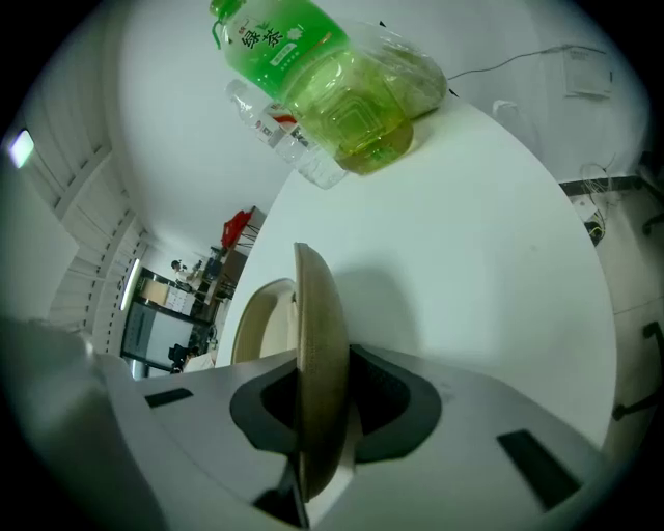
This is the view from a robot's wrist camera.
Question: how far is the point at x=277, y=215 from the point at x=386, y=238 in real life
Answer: 15.1 in

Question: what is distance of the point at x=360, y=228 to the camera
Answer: 6.4 in

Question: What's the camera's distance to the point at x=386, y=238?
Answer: 5.3 in

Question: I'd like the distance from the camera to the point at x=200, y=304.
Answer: 136.4 in

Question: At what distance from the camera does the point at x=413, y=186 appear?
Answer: 5.2 in

